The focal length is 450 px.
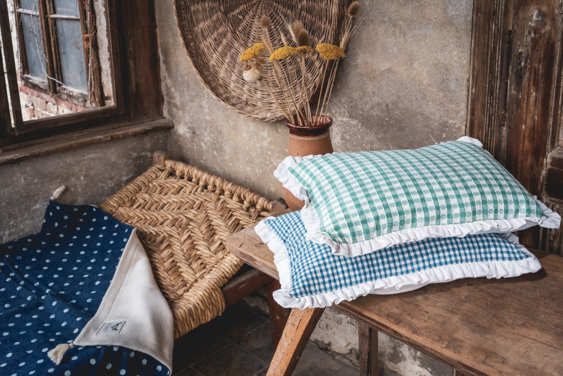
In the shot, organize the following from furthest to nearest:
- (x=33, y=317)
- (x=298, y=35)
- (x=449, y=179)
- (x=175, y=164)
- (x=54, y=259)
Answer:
(x=175, y=164) > (x=54, y=259) > (x=33, y=317) > (x=298, y=35) > (x=449, y=179)

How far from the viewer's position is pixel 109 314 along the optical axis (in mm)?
1440

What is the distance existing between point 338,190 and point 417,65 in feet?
2.09

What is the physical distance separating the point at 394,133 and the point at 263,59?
0.49 metres

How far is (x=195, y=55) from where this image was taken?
6.40ft

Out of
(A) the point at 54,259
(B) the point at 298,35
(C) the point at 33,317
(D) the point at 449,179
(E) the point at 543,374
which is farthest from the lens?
(A) the point at 54,259

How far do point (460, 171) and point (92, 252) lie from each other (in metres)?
1.46

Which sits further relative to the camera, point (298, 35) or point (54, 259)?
point (54, 259)

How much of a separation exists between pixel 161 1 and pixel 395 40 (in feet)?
4.21

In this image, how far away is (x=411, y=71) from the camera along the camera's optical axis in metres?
1.40

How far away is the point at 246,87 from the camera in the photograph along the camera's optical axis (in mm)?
1872

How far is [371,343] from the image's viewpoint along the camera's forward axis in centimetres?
152

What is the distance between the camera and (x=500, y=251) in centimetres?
98

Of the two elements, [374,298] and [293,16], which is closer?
[374,298]

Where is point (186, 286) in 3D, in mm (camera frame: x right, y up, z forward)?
(-342, -354, 1622)

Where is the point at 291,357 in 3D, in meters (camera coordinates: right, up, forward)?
(0.03, -0.42, 1.11)

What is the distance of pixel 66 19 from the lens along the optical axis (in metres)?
2.58

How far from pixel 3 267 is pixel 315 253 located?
141cm

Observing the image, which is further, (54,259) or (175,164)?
(175,164)

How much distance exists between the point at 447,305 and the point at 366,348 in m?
0.66

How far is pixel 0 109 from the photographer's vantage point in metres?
1.88

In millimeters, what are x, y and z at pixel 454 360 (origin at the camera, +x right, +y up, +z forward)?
(310, -310, 808)

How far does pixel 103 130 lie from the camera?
222 cm
